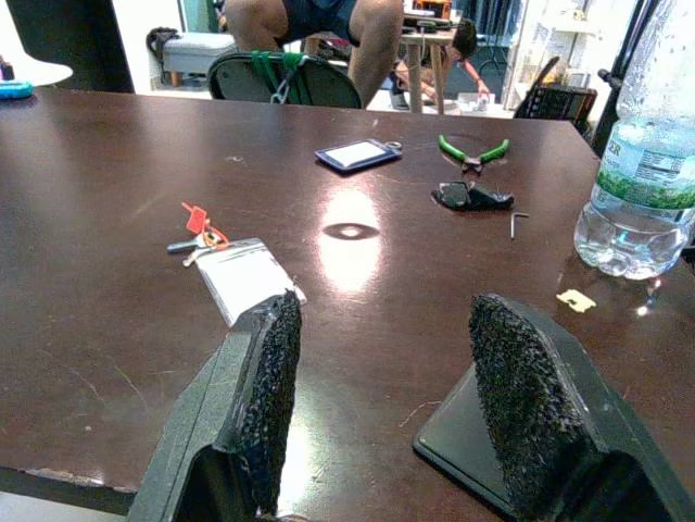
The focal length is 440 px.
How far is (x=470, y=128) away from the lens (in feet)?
2.287

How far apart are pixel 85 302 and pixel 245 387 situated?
326 millimetres

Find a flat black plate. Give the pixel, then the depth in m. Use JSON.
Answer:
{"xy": [462, 446], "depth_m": 0.240}

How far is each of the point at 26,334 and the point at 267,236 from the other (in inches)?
7.99

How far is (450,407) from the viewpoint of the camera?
26.2 cm

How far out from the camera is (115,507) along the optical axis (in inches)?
9.07

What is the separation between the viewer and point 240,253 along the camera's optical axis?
39.9 cm

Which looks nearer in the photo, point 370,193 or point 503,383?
point 503,383

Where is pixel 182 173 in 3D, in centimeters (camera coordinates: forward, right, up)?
(54.9, -20.7, 10.2)

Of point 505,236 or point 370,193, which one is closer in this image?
point 505,236

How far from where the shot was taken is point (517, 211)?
0.474m

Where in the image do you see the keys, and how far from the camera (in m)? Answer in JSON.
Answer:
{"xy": [197, 235], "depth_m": 0.427}

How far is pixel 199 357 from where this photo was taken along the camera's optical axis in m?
0.296

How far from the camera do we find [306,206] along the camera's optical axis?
479mm

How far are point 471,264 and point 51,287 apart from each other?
352 mm

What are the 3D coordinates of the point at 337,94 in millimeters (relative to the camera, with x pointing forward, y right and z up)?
(1068, -29, 390)

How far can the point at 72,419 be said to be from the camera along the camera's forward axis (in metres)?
0.255

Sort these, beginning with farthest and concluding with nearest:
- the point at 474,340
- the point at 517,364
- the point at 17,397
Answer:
the point at 17,397
the point at 474,340
the point at 517,364

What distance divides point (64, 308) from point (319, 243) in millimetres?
213
